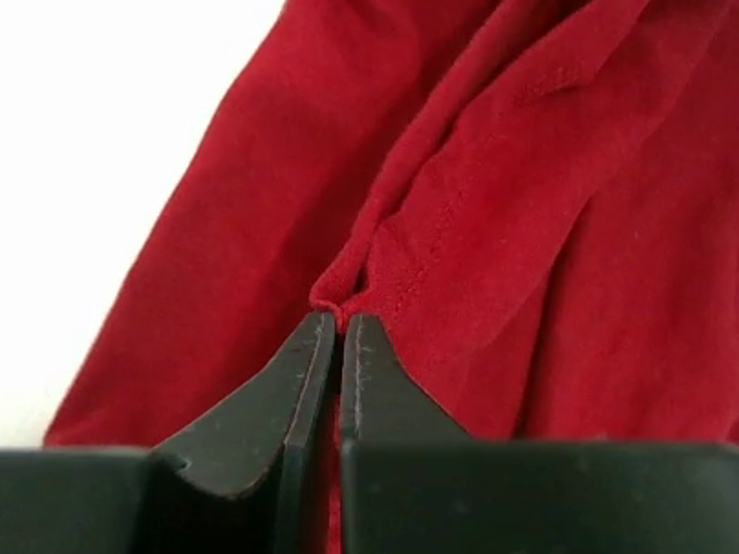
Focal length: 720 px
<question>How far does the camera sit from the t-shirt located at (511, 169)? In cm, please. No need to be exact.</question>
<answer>21 centimeters.</answer>
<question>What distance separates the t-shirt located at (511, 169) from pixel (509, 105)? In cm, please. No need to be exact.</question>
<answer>2 centimeters.</answer>
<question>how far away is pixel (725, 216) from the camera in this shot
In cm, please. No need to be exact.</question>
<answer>26 centimeters.</answer>
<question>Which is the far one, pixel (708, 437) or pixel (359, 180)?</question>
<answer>Pixel (708, 437).</answer>
